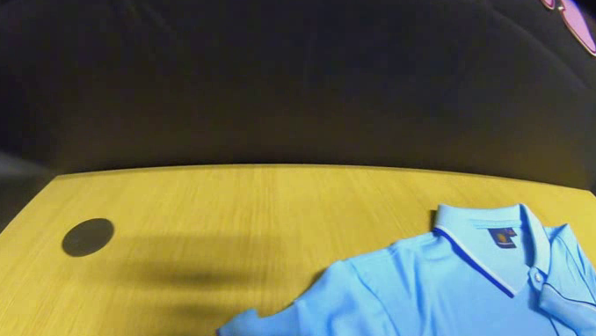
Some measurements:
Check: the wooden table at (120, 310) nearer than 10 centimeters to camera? No.
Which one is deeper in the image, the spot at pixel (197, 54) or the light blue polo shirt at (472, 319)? The spot at pixel (197, 54).
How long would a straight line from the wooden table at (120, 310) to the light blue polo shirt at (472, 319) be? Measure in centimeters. Approximately 24.5 centimeters.
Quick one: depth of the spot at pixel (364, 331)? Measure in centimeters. Approximately 13.6 centimeters.
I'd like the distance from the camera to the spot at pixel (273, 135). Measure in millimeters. Approximately 277 millimeters.
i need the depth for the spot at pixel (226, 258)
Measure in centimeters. Approximately 19.4 centimeters.
